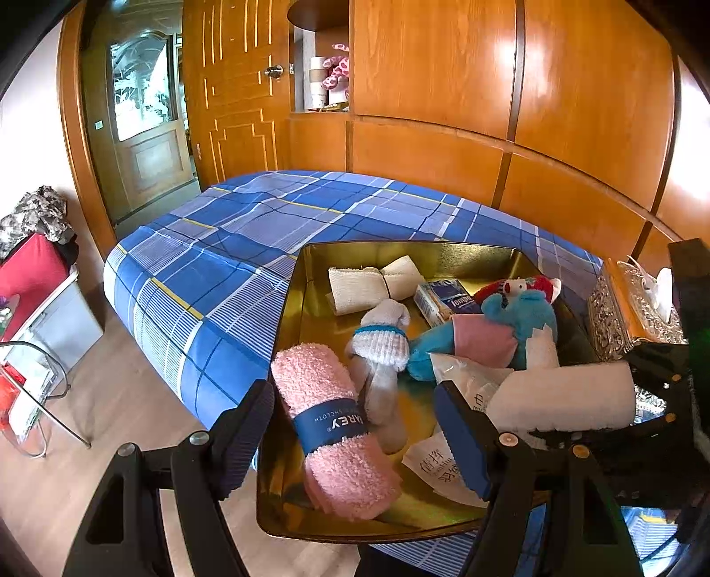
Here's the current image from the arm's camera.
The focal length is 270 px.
1. How far does the blue plaid bed at (x=249, y=231) lie from the point of view of this shot?
1: 78.3 centimetres 2: 278.8 centimetres 3: 41.5 centimetres 4: 147.8 centimetres
3
2. How far is the spot at pixel (x=371, y=510) from me, looking through this camera?
1: 11.9 centimetres 2: 4.2 centimetres 3: 7.1 centimetres 4: 2.5 centimetres
1
3. How far is the gold tray at (x=311, y=284) from me, looking through this camera?
1: 31.2 centimetres 2: 21.0 centimetres
1
4. distance from the blue plaid bed at (x=249, y=231) to the turquoise plush at (x=519, y=311)?
1: 19.2 centimetres 2: 40.1 centimetres
2
